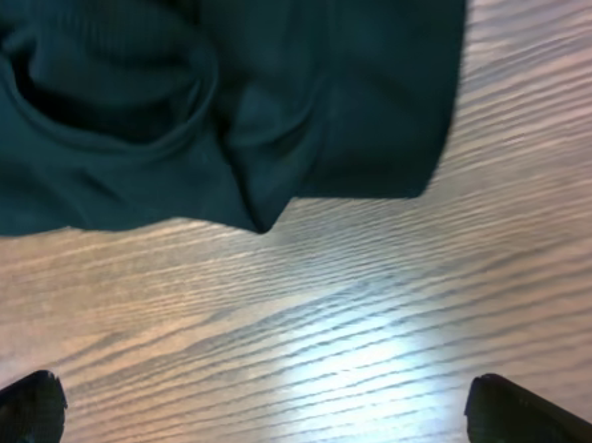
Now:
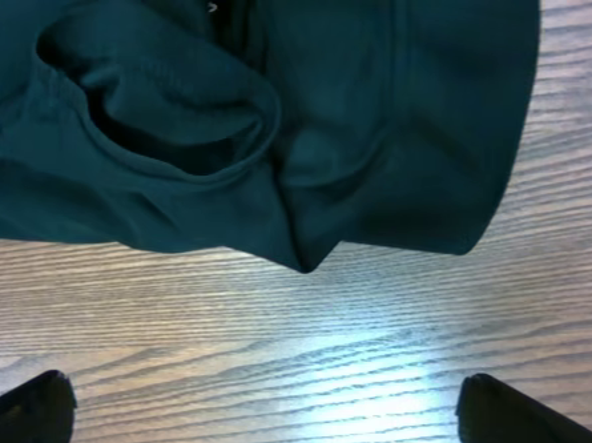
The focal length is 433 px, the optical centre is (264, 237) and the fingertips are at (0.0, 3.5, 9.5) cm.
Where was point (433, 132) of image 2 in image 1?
[367, 75]
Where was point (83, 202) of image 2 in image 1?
[22, 188]
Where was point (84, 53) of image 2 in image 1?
[3, 14]
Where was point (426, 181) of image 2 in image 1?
[365, 127]
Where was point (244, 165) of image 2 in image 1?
[187, 128]
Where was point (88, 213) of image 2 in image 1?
[30, 200]
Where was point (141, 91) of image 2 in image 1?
[63, 50]
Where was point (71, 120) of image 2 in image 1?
out of view
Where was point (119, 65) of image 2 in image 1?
[36, 22]
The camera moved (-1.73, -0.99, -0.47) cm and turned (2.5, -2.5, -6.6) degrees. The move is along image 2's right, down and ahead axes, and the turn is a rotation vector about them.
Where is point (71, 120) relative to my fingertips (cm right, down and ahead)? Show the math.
Match in image 1: out of view, so can't triangulate
Depth by eye ≈ 23.8 cm
Right of the camera = (x - centre x) * depth / focal length = (71 - 264) * 23.8 / 433 = -10.6 cm
Down from the camera = (y - centre y) * depth / focal length = (120 - 237) * 23.8 / 433 = -6.4 cm
From the fingertips = (right, down, depth) - fingertips = (-10.6, -6.4, 23.8) - (0.0, 3.5, 9.5) = (-10.6, -9.9, 14.3) cm
Between the fingers? no
